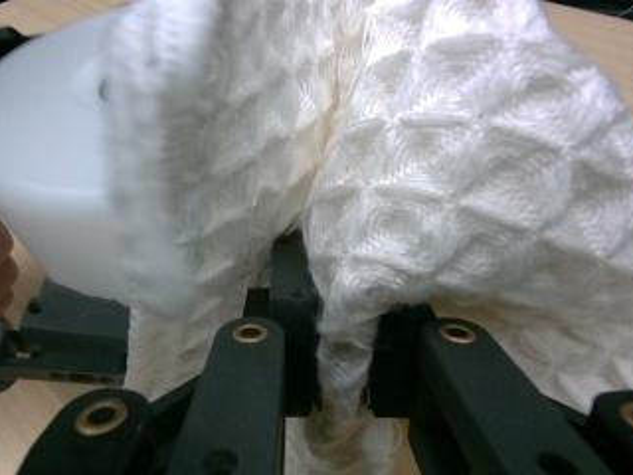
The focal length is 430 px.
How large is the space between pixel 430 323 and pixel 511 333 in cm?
1.9

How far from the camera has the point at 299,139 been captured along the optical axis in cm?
8.2

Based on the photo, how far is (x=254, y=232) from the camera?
8.3 cm

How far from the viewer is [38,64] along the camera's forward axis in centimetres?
10.0

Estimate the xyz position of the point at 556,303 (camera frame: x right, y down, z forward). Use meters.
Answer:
(0.041, 0.011, 0.077)

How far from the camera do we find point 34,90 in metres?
0.09

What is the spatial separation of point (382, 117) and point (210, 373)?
49 millimetres

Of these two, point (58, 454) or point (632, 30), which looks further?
point (632, 30)

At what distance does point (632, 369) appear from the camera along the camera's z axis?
82 millimetres

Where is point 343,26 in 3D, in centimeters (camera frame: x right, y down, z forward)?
(0.5, -4.0, 8.3)

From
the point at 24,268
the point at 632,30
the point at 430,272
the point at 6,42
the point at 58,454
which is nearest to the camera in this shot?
the point at 58,454

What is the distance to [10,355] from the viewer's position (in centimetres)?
9.1

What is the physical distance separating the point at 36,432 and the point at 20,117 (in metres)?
0.13

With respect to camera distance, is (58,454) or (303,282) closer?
(58,454)

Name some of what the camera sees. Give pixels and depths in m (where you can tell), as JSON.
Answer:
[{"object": "white waffle-knit cloth", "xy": [483, 169], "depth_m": 0.068}, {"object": "white cylinder", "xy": [34, 187]}]

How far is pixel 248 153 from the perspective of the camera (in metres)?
0.07

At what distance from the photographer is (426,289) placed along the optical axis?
72 mm

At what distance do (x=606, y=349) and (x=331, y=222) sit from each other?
5.6cm
